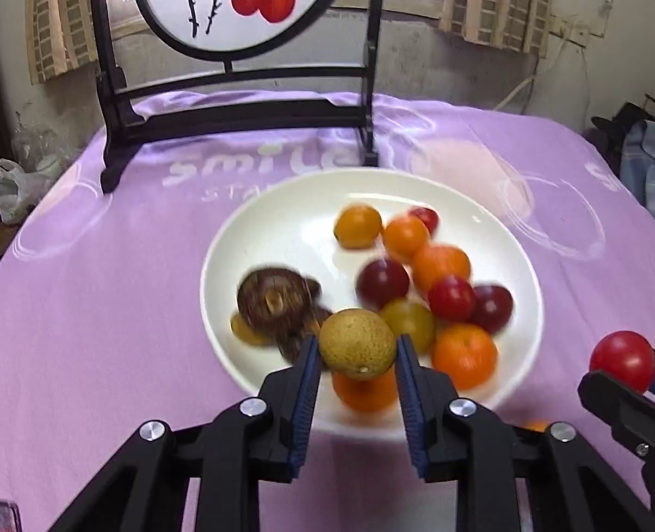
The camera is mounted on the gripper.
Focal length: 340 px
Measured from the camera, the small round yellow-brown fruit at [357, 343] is 110 millimetres away.
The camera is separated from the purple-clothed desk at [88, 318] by 233 millimetres.
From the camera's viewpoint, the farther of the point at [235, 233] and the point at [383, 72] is the point at [383, 72].
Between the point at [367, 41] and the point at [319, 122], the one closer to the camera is the point at [367, 41].
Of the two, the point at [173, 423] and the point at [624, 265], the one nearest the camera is the point at [173, 423].
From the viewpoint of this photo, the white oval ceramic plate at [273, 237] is 289 millimetres away.
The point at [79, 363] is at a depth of 206 millimetres.
